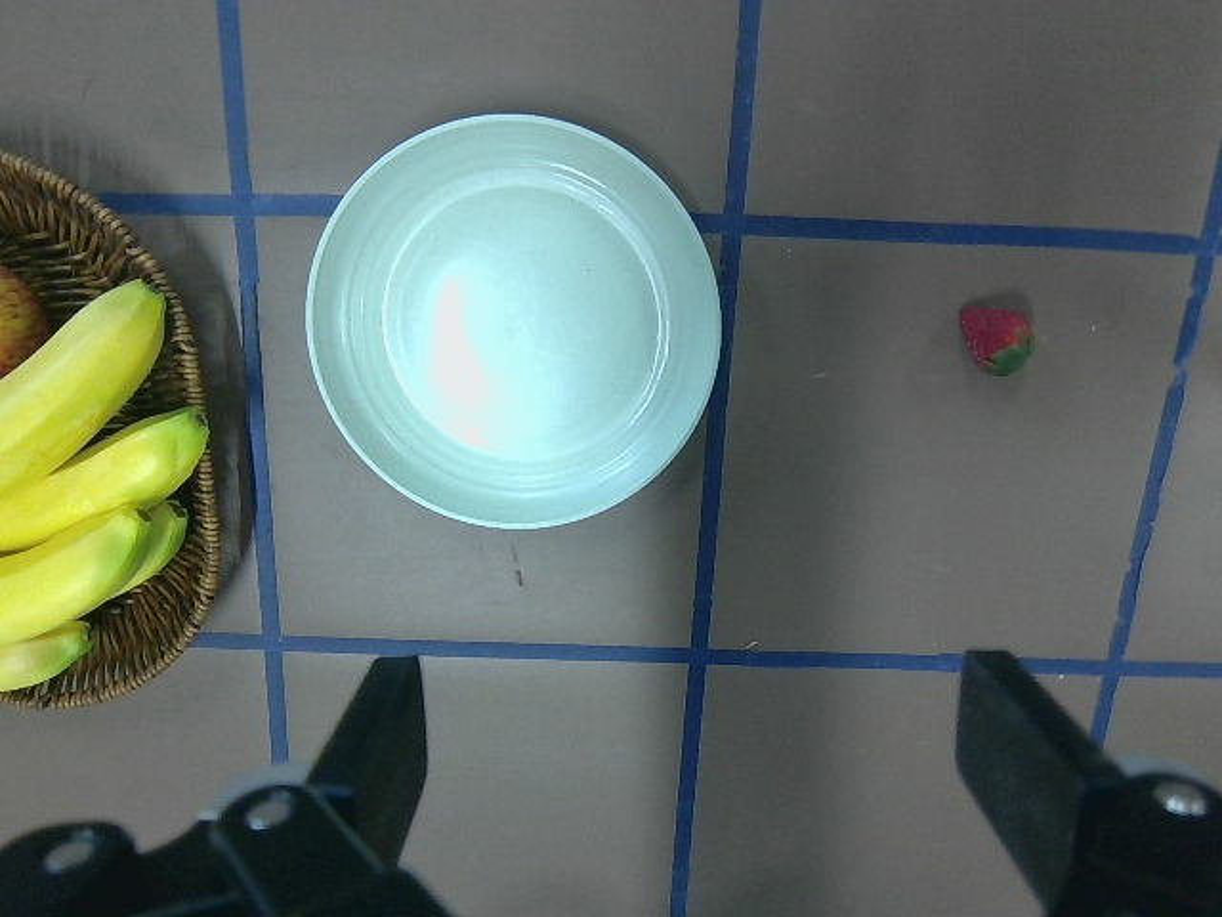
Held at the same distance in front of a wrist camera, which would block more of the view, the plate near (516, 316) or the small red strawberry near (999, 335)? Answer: the plate
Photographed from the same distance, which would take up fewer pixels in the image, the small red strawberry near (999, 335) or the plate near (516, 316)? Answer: the small red strawberry
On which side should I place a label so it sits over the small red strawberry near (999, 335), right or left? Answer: right
